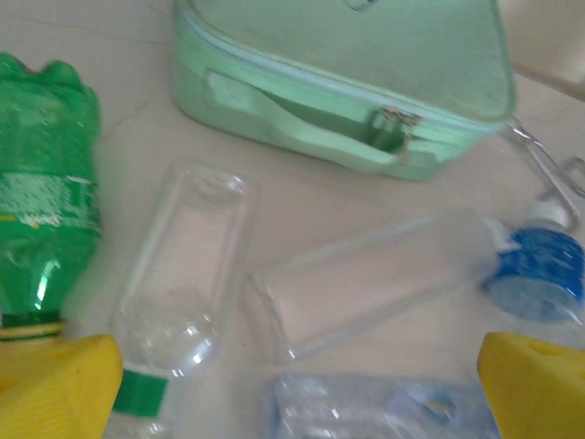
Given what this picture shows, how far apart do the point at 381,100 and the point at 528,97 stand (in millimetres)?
310

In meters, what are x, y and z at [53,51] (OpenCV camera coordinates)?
(-0.182, -0.127, 0.271)

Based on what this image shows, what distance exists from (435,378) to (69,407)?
0.250 meters

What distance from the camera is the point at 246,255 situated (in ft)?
0.833

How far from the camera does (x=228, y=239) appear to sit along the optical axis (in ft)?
0.658

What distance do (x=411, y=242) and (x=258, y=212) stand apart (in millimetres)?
111

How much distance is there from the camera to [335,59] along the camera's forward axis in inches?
8.98

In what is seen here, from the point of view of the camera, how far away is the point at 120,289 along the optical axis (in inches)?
8.76

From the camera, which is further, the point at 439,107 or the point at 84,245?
the point at 439,107

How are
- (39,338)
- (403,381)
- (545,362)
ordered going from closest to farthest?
(545,362), (39,338), (403,381)

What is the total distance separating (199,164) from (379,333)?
7.18 inches

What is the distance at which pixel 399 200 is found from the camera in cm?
31.2

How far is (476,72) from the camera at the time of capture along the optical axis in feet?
0.870

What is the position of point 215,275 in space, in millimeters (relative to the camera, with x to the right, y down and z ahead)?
(-42, 30, 192)

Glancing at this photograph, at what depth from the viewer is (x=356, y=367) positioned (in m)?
0.246

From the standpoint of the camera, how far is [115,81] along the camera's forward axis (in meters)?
0.276

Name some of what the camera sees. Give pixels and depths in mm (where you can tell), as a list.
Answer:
- green plastic bottle [46,193]: 179 mm
- clear label-less plastic bottle [184,265]

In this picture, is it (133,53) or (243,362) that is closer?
(243,362)
